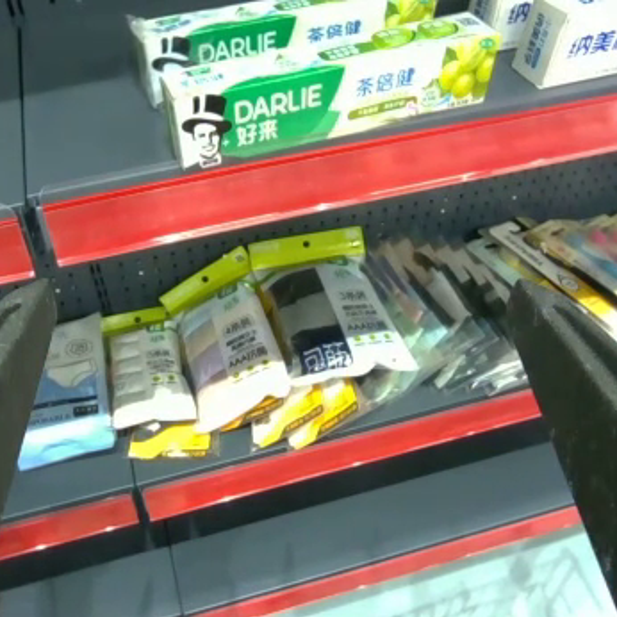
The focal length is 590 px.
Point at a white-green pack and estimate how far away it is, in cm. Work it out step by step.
Location: (254, 106)
Edges: (328, 49), (345, 134)
Span in the image = sqrt((345 - 328)^2 + (134 - 49)^2) = 87 px
Real span ≈ 5.4 cm
Depth = focal length * real span / span in the image = 590 * 5.4 / 87 = 36.6 cm
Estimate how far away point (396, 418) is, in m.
0.704
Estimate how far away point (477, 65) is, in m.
0.394
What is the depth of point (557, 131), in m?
0.426
